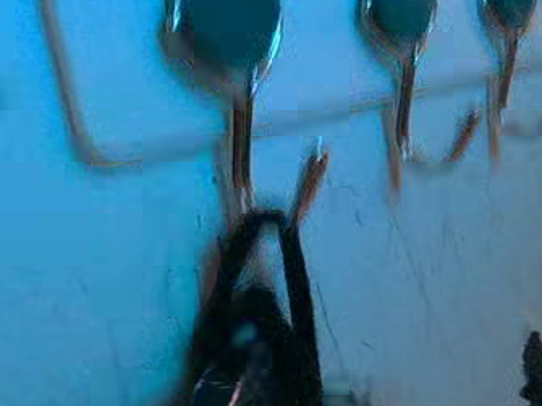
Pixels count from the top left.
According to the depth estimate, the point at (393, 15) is 12 cm from the camera.
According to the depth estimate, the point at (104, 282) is 10 cm from the camera.
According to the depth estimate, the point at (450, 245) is 16 cm from the camera.
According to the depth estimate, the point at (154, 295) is 10 cm from the camera.
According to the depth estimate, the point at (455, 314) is 17 cm from the camera.
